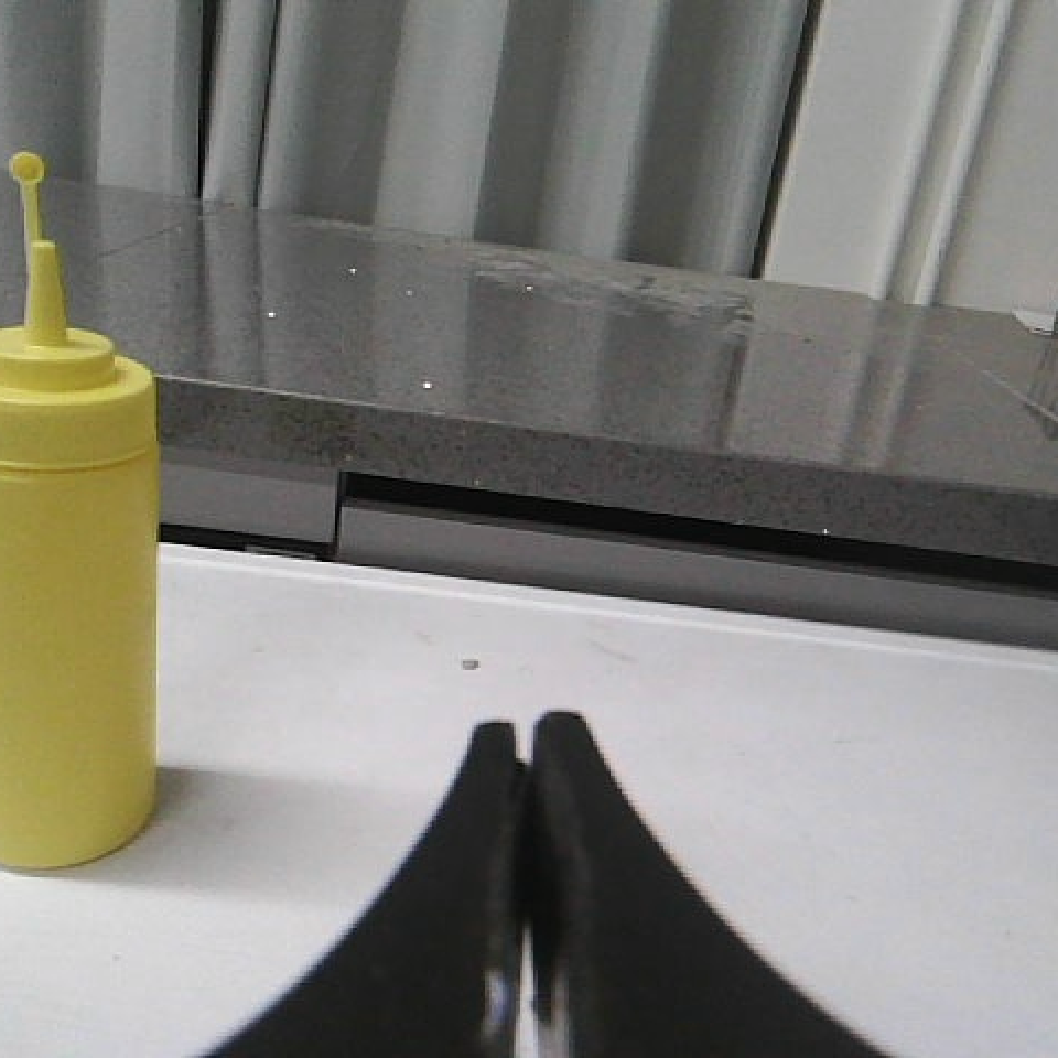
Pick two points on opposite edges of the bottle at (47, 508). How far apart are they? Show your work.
Real span ~ 23.3 cm
Opposite edges: (35, 157), (60, 864)
Apparent span = sqrt((60 - 35)**2 + (864 - 157)**2) = 707 px
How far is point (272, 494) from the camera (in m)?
0.596
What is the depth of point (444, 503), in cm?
60.6
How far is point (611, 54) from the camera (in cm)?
110.7
